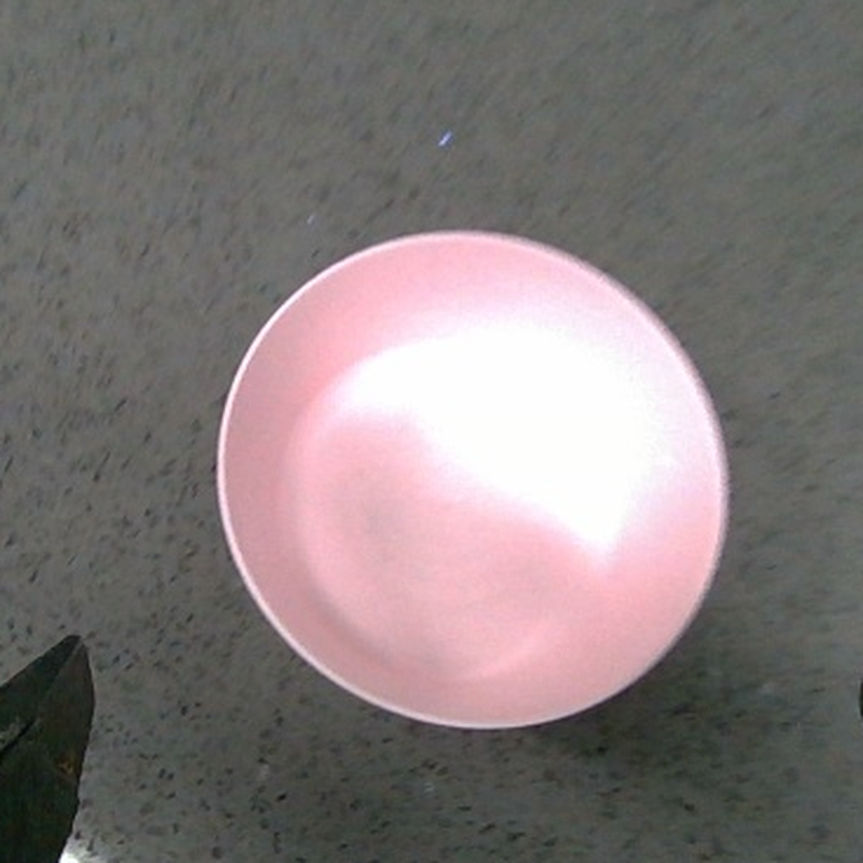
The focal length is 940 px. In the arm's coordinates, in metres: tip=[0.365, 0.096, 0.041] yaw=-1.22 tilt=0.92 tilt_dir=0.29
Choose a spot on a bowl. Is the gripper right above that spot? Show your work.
Bowl: at (472, 458)
Spot straight below the gripper: (357, 762)
Error right in the picture ≈ 0.029 m
Error up in the picture ≈ 0.082 m
Picture right, in the arm's axes = (cos(yaw), sin(yaw)) = (cos(-1.22), sin(-1.22)) = (0.344, -0.939)
Picture up, in the arm's axes = (-sin(yaw), cos(yaw)) = (0.939, 0.344)
Move = error right × picture right + error up × picture up = 0.029 × (0.344, -0.939) + 0.082 × (0.939, 0.344) = (0.087, 0.001) m
New position = tip + move = (0.365, 0.096) + (0.087, 0.001) = (0.452, 0.097) m
Distance to move = √(0.087² + 0.001²) = 0.087 m
Lined up (within 0.02 m)? 0.087 ≥ 0.02, so no
